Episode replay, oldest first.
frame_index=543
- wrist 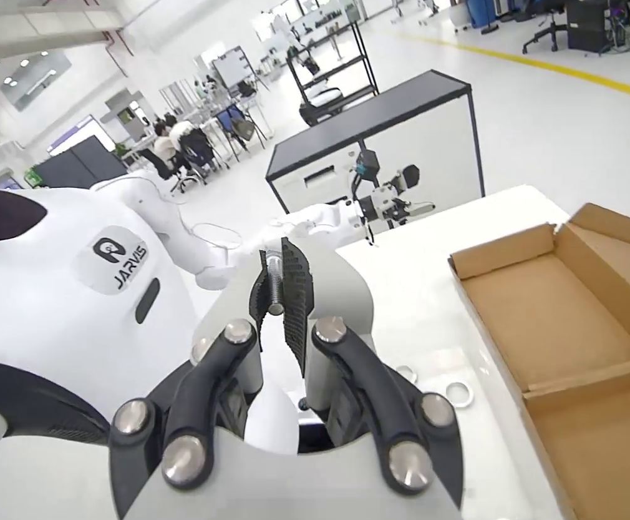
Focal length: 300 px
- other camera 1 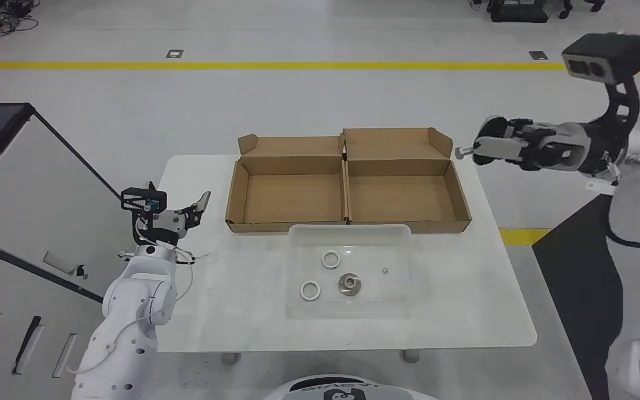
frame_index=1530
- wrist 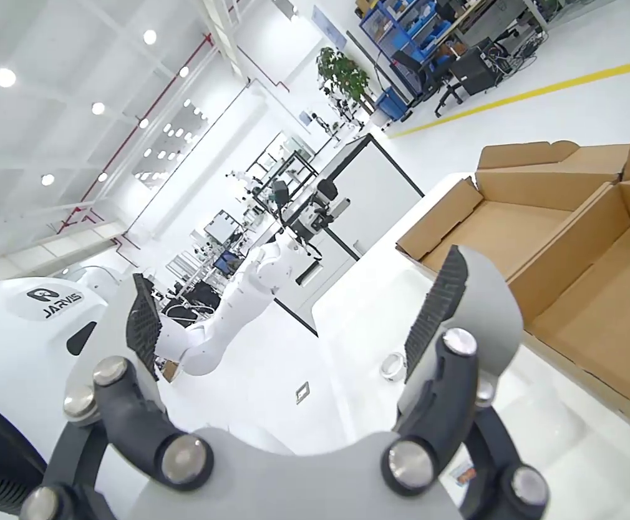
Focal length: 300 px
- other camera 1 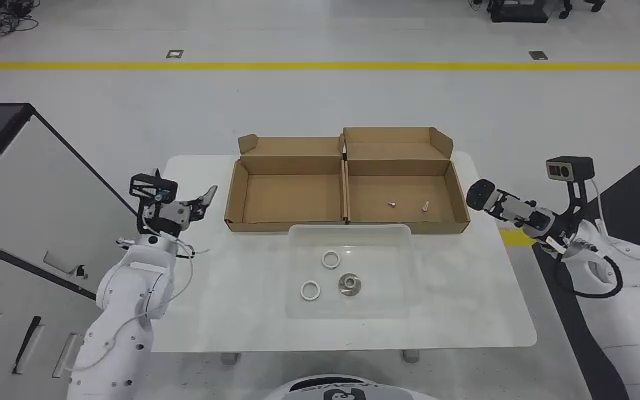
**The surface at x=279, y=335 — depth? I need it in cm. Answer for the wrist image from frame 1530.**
That's 306 centimeters.

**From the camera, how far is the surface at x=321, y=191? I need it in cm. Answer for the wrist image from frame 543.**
Approximately 110 centimeters.

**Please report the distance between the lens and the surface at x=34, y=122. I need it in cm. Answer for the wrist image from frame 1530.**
The camera is 366 centimeters from the surface at x=34, y=122.

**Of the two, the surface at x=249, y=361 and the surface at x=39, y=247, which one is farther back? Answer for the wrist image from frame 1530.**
the surface at x=39, y=247

